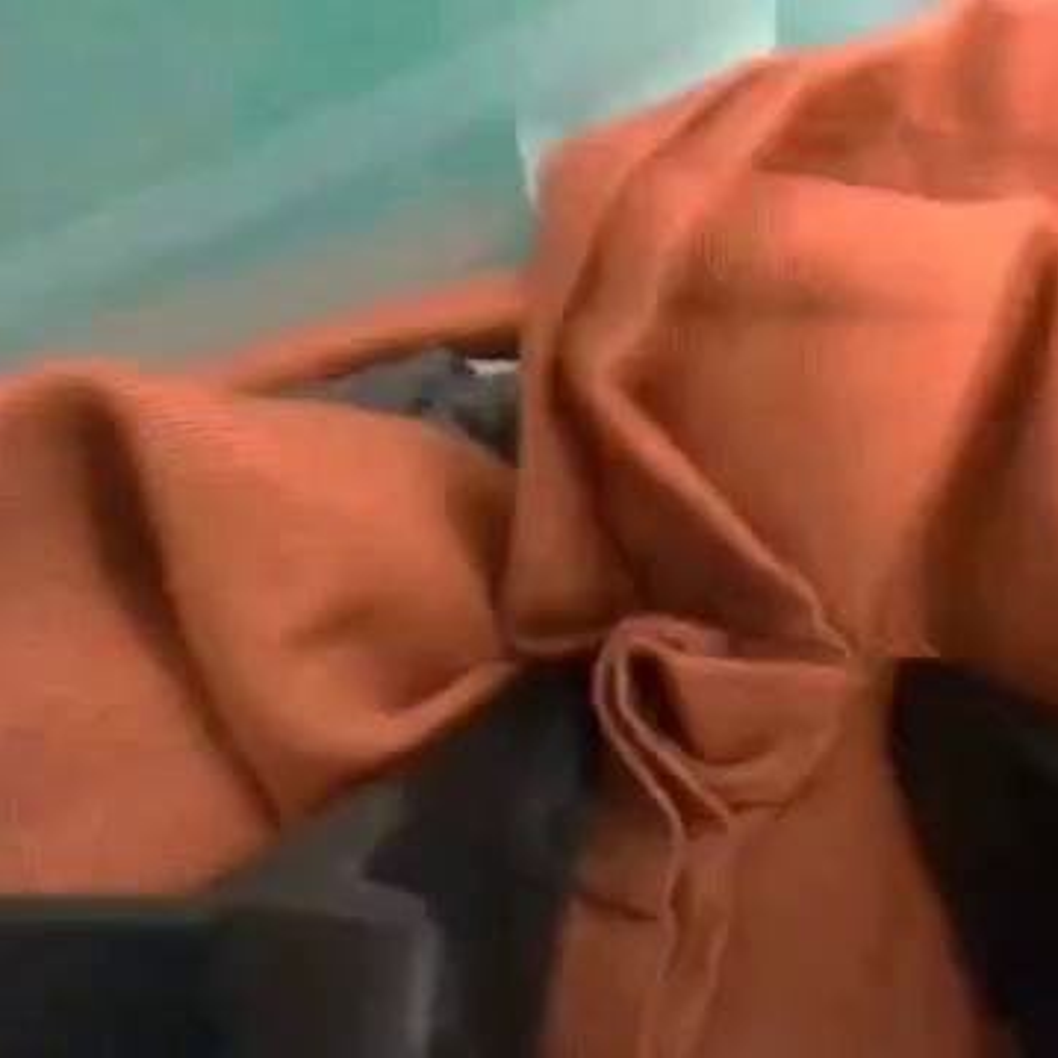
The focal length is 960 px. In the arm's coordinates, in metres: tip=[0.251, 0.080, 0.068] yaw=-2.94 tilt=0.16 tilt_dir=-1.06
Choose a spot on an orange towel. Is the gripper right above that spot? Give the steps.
Orange towel: pixel (806, 473)
Where the gripper would land: (762, 693)
Offset right in the image ≈ 0.003 m
Offset up in the image ≈ 0.027 m
Image right, in the arm's axes = (cos(yaw), sin(yaw)) = (cos(-2.94), sin(-2.94)) = (-0.980, -0.200)
Image up, in the arm's axes = (-sin(yaw), cos(yaw)) = (0.200, -0.980)
Move = offset right × image right + offset up × image up = 0.003 × (-0.980, -0.200) + 0.027 × (0.200, -0.980) = (0.002, -0.027) m
Target = tip + move = (0.251, 0.080) + (0.002, -0.027) = (0.253, 0.053) m
Length of the move = √(0.002² + (-0.027)²) = 0.027 m
Lined up (within 0.02 m)? 0.027 ≥ 0.02, so no
